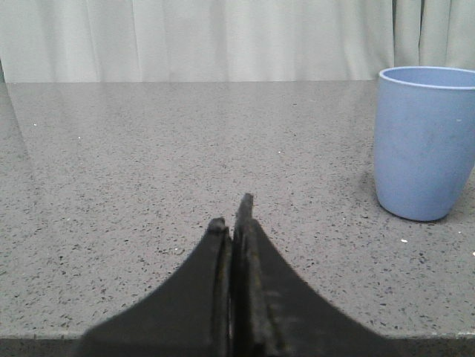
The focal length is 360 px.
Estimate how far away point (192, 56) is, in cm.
74.6
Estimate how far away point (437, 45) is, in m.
0.738
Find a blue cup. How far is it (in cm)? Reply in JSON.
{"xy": [424, 129], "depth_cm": 24.2}
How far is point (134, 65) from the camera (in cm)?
75.6
